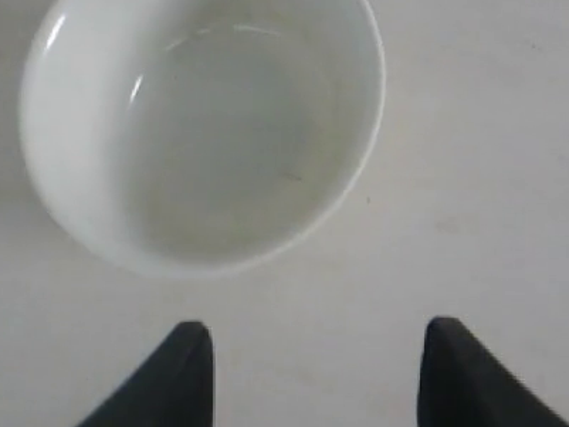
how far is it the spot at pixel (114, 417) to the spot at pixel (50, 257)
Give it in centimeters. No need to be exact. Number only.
22
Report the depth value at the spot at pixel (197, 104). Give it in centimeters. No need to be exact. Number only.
29
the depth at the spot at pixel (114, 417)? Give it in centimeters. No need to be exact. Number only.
9
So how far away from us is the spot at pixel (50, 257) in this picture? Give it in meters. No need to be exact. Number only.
0.29
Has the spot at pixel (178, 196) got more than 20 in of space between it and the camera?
No.
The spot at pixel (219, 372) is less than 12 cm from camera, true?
No.
